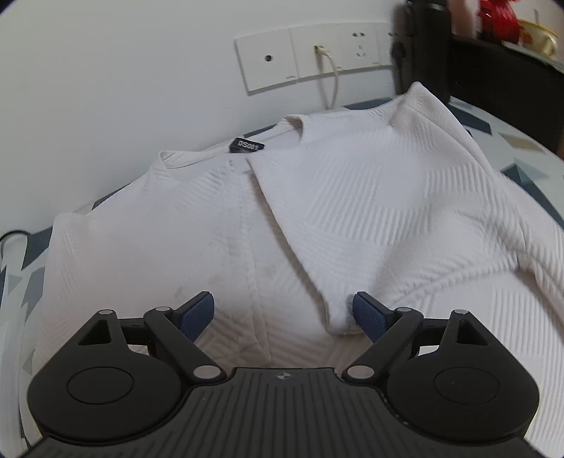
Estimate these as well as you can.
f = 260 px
the point at column 394, row 47 further from lens than the point at column 426, row 181
(Y/N)
Answer:
Y
Does the point at column 353, row 171 appear deeper in the image than the point at column 284, row 132? (Y/N)
Answer:
N
How far from the point at column 426, row 181 is the point at column 448, row 224? Use a full sentence.
Answer:
The distance separating the point at column 448, row 224 and the point at column 426, row 181 is roughly 6.0 centimetres.
Please tell me the depth of the point at column 148, row 243 as seen from the camera. Use a full sentence.
Answer:
Along the camera's viewing axis, the point at column 148, row 243 is 22.5 centimetres out.
